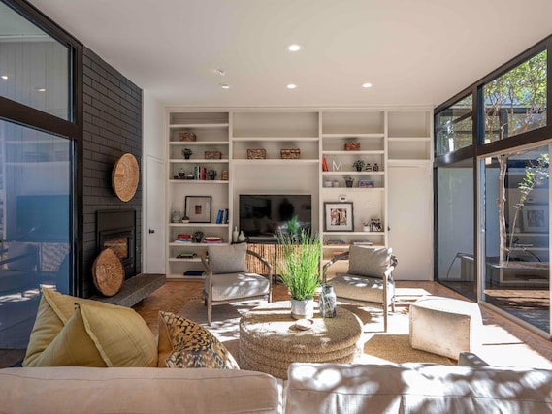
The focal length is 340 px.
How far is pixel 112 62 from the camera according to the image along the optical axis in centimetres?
405

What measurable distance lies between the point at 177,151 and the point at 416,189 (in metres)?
4.20

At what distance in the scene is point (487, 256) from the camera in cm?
432

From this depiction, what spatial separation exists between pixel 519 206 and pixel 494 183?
0.54 metres

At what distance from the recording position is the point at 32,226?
2962 mm

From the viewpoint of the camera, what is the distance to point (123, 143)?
177 inches

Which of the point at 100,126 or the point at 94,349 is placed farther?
the point at 100,126

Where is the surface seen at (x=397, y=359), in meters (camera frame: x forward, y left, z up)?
(2.79, -1.00, -1.25)

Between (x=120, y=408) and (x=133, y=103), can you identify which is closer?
(x=120, y=408)

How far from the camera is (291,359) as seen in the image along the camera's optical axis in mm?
2192

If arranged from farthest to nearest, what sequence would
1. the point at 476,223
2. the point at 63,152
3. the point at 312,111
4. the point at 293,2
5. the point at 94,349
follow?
the point at 312,111 > the point at 476,223 > the point at 63,152 > the point at 293,2 > the point at 94,349

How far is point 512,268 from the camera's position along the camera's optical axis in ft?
12.6

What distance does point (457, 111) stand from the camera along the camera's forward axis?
198 inches

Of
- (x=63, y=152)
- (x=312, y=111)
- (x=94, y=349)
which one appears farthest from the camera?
(x=312, y=111)

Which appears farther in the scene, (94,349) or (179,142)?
(179,142)

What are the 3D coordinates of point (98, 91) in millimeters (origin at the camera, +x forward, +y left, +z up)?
(3894, 2002, 1303)

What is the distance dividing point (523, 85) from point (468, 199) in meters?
1.64

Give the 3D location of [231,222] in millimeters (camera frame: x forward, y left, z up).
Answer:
(5791, 753, -262)

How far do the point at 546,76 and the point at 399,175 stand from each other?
267 cm

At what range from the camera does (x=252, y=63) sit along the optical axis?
3.99 metres

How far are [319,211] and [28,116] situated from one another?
4.10 m

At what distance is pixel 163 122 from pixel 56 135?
2.68 metres

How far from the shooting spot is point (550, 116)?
3197 millimetres
